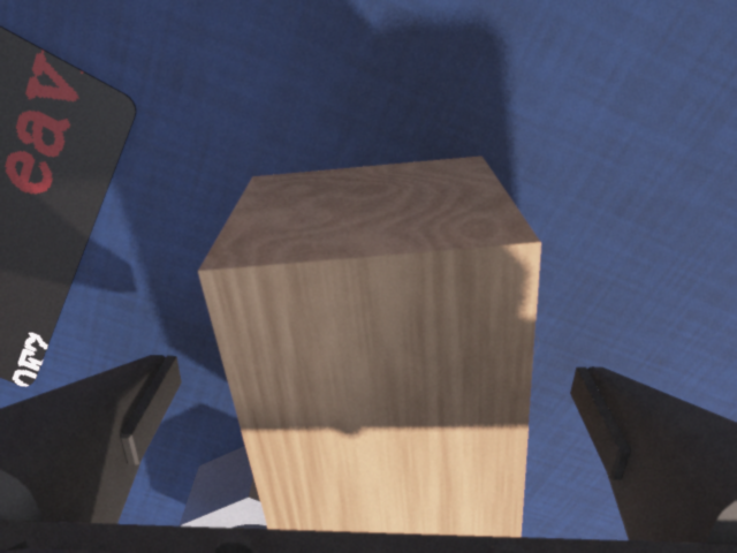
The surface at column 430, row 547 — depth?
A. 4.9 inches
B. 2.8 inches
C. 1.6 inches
B
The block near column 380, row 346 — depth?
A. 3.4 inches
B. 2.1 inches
A
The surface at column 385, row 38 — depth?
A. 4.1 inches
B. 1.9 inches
A
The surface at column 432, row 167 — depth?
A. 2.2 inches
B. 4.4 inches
B
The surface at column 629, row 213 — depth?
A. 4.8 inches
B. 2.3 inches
A
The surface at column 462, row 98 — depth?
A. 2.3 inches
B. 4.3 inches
B
